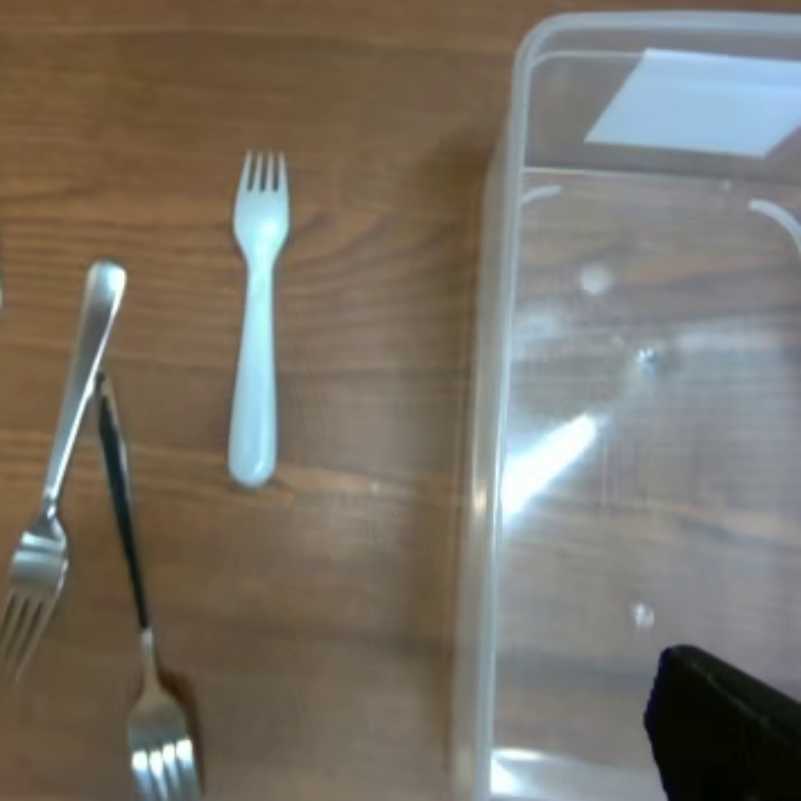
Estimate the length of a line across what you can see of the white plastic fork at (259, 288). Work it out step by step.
Actual size: about 15.9 cm
Edges: (256, 485), (262, 155)
Size in pixels = sqrt((262 - 256)^2 + (485 - 155)^2) = 330 px
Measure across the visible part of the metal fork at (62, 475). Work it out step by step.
Actual size: about 19.4 cm
Edges: (10, 671), (118, 265)
Size in pixels = sqrt((118 - 10)^2 + (671 - 265)^2) = 420 px
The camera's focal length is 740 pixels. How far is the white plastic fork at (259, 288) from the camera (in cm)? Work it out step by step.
Distance = focal length * actual size / size in pixels = 740 * 15.9 / 330 = 35.7 cm
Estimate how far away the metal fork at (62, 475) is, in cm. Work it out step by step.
Distance = focal length * actual size / size in pixels = 740 * 19.4 / 420 = 34.2 cm
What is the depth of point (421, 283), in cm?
34.7
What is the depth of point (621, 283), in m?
0.345
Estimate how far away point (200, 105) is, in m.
0.361
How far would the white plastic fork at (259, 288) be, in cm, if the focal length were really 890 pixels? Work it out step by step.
Distance = focal length * actual size / size in pixels = 890 * 15.9 / 330 = 42.9 cm
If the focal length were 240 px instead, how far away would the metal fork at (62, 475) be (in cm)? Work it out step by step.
Distance = focal length * actual size / size in pixels = 240 * 19.4 / 420 = 11.1 cm
